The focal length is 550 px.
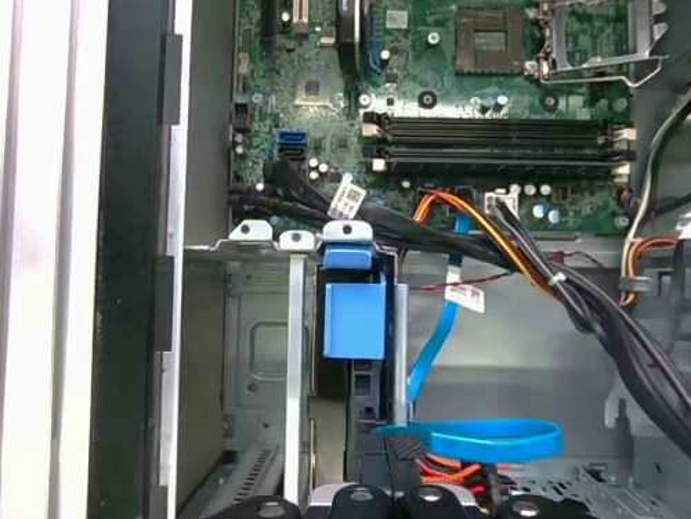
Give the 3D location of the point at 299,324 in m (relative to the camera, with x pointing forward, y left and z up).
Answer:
(0.196, 0.016, -0.023)

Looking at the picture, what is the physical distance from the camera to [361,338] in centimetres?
19.2

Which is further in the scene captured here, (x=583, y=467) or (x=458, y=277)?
(x=583, y=467)

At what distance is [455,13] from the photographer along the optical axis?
1.105ft

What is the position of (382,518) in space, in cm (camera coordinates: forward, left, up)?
(10.8, -0.7, -5.1)

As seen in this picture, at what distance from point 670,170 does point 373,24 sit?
8.14 inches

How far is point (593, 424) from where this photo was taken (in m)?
0.342

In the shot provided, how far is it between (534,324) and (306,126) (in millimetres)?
190

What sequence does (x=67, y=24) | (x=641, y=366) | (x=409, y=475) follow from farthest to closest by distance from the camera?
(x=67, y=24) → (x=641, y=366) → (x=409, y=475)

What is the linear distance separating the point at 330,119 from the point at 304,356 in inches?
7.28

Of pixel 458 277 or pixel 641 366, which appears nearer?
pixel 641 366

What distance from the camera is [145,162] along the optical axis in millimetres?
180

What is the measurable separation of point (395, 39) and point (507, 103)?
80 millimetres

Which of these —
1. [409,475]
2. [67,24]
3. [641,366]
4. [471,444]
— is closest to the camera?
[409,475]

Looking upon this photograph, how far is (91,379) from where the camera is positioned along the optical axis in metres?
0.179

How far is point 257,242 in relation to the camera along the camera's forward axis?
0.197 meters

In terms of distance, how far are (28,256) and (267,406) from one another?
0.610ft

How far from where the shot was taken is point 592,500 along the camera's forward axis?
0.986ft

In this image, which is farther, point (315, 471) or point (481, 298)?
point (481, 298)

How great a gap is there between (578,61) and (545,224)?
4.07 inches

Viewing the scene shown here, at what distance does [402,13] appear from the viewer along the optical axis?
13.30 inches

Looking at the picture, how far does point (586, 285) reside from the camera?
27.2 centimetres

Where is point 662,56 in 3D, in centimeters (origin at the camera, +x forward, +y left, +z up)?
(30.3, -18.0, 11.5)
